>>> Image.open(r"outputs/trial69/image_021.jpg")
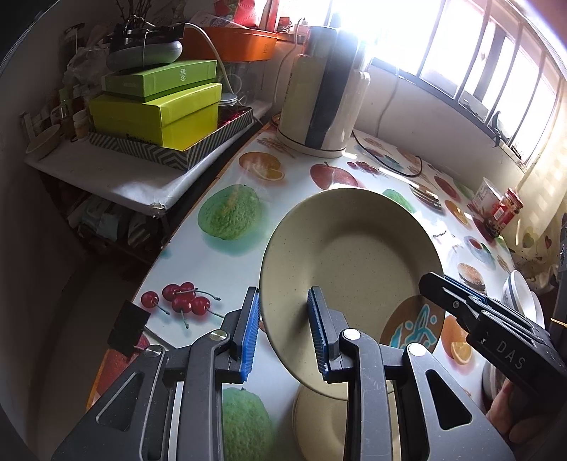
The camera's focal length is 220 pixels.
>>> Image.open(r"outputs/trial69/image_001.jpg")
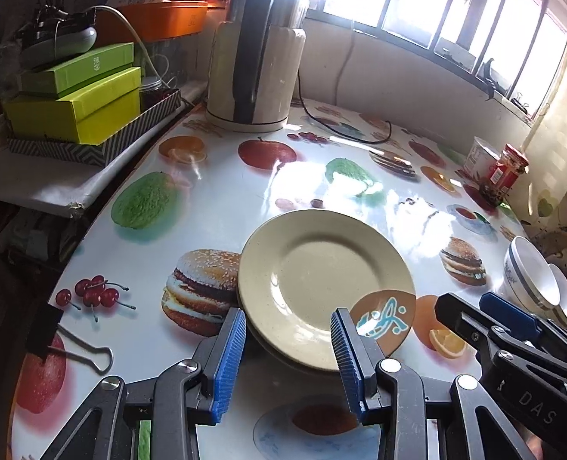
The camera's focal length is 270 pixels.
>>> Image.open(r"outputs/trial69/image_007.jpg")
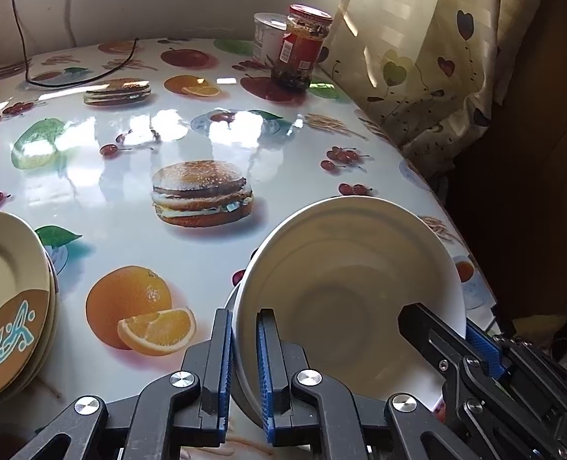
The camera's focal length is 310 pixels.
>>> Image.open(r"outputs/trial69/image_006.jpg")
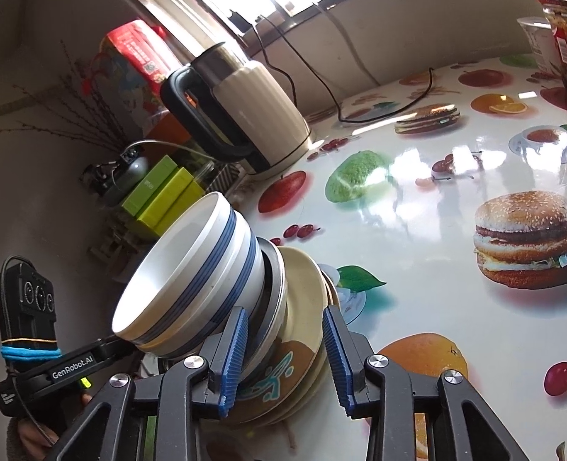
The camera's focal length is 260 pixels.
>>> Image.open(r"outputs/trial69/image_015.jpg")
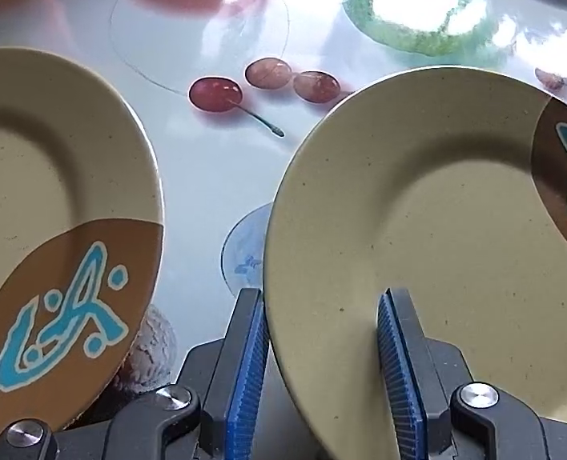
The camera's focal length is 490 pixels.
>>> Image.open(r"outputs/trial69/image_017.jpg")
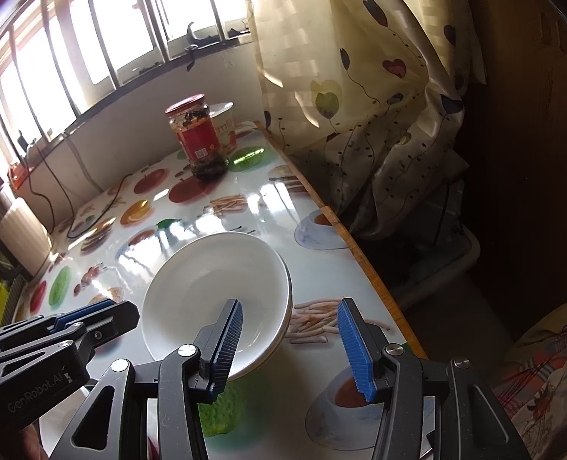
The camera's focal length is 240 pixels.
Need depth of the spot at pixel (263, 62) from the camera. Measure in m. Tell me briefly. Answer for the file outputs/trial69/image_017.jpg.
It's 0.390m away.

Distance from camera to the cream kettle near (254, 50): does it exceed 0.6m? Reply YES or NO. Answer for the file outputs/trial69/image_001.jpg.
NO.

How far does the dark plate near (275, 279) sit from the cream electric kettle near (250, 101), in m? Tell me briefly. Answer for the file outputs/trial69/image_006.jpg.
Estimated: 0.303m.

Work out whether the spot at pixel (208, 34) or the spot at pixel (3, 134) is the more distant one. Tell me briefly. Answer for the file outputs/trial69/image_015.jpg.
The spot at pixel (208, 34) is the farther one.

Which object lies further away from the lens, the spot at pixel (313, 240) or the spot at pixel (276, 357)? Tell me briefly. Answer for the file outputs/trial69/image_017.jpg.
The farther one is the spot at pixel (313, 240).

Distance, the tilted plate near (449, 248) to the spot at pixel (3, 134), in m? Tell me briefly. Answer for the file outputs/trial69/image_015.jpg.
They're about 0.156m apart.

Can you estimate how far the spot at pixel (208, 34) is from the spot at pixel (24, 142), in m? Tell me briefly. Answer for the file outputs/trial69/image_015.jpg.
Estimated: 0.092m.

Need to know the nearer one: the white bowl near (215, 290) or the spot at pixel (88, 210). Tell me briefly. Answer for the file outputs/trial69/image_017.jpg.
The white bowl near (215, 290).

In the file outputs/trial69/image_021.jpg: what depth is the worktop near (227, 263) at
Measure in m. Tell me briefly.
The camera is 0.212m from the worktop near (227, 263).

